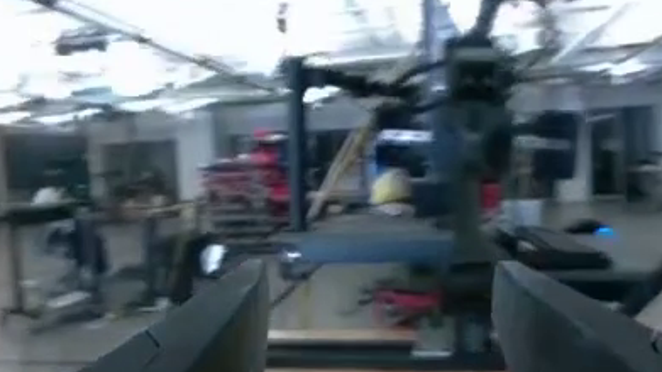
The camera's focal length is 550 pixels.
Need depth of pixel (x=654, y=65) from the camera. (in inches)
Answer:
That's 155.3 inches.
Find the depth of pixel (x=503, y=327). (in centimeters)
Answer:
The depth is 10.0 centimeters.
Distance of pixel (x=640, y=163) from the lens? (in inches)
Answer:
The depth is 147.0 inches.
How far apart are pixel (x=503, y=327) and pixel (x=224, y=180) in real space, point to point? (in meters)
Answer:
Approximately 3.788 meters.
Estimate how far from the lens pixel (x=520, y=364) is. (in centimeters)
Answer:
Approximately 9.3 centimeters.
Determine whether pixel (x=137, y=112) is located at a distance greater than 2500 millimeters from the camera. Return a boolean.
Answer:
True
